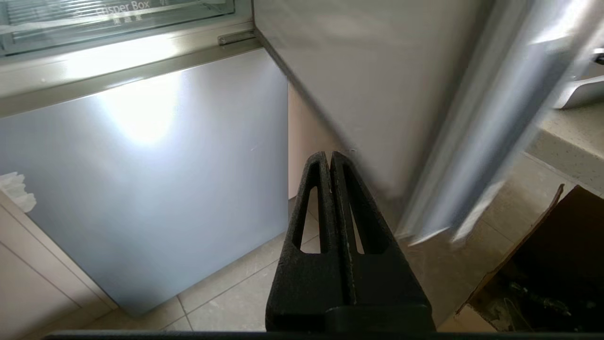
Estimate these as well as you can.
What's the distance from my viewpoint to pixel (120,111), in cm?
58.0 cm

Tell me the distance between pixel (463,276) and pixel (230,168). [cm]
94.5 cm

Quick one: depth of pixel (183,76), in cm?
61.0 cm

